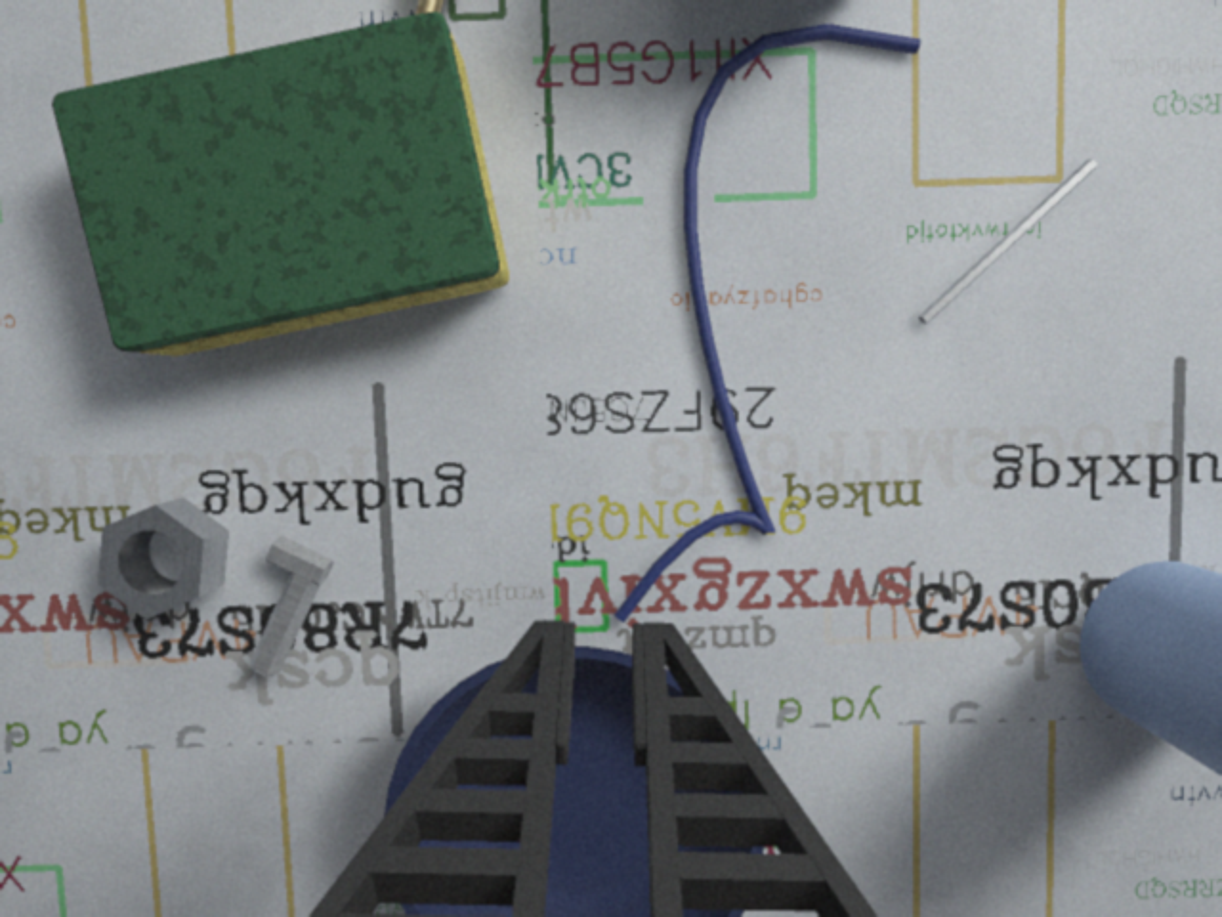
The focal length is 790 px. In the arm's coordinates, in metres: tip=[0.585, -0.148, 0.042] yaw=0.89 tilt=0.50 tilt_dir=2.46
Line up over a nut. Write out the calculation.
Nut: at (138, 568)
Going straight down, the gripper lands at: (606, 534)
Offset right in the image: about -0.123 m
Offset up in the image: about -0.009 m
Image right, in the arm's axes = (cos(yaw), sin(yaw)) = (cos(0.89), sin(0.89)) = (0.629, 0.777)
Image up, in the arm's axes = (-sin(yaw), cos(yaw)) = (-0.777, 0.629)
Move = offset right * image right + offset up * image up = -0.123 * (0.629, 0.777) + (-0.009) * (-0.777, 0.629) = (-0.070, -0.101) m
Goal = tip + move = (0.585, -0.148) + (-0.070, -0.101) = (0.515, -0.249) m
Length of the move = sqrt((-0.070)^2 + (-0.101)^2) = 0.123 m
Already lined up (within 0.02 m)? 0.123 >= 0.02, so no
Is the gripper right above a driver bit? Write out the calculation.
Driver bit: at (1007, 241)
Going straight down, the gripper lands at: (606, 534)
Offset right in the image: about 0.102 m
Offset up in the image: about 0.079 m
Image right, in the arm's axes = (cos(yaw), sin(yaw)) = (cos(0.89), sin(0.89)) = (0.629, 0.777)
Image up, in the arm's axes = (-sin(yaw), cos(yaw)) = (-0.777, 0.629)
Move = offset right * image right + offset up * image up = 0.102 * (0.629, 0.777) + 0.079 * (-0.777, 0.629) = (0.003, 0.129) m
Goal = tip + move = (0.585, -0.148) + (0.003, 0.129) = (0.588, -0.019) m
Length of the move = sqrt(0.003^2 + 0.129^2) = 0.129 m
Lined up (within 0.02 m)? 0.129 >= 0.02, so no
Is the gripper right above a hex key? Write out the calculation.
Hex key: at (291, 602)
Going straight down, the gripper lands at: (606, 534)
Offset right in the image: about -0.082 m
Offset up in the image: about -0.018 m
Image right, in the arm's axes = (cos(yaw), sin(yaw)) = (cos(0.89), sin(0.89)) = (0.629, 0.777)
Image up, in the arm's axes = (-sin(yaw), cos(yaw)) = (-0.777, 0.629)
Move = offset right * image right + offset up * image up = -0.082 * (0.629, 0.777) + (-0.018) * (-0.777, 0.629) = (-0.038, -0.075) m
Goal = tip + move = (0.585, -0.148) + (-0.038, -0.075) = (0.547, -0.223) m
Length of the move = sqrt((-0.038)^2 + (-0.075)^2) = 0.084 m
Lined up (within 0.02 m)? 0.084 >= 0.02, so no
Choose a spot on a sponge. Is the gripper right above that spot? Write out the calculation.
Sponge: at (283, 188)
Going straight down, the gripper lands at: (606, 534)
Offset right in the image: about -0.075 m
Offset up in the image: about 0.083 m
Image right, in the arm's axes = (cos(yaw), sin(yaw)) = (cos(0.89), sin(0.89)) = (0.629, 0.777)
Image up, in the arm's axes = (-sin(yaw), cos(yaw)) = (-0.777, 0.629)
Move = offset right * image right + offset up * image up = -0.075 * (0.629, 0.777) + 0.083 * (-0.777, 0.629) = (-0.112, -0.006) m
Goal = tip + move = (0.585, -0.148) + (-0.112, -0.006) = (0.473, -0.154) m
Length of the move = sqrt((-0.112)^2 + (-0.006)^2) = 0.112 m
Lined up (within 0.02 m)? 0.112 >= 0.02, so no
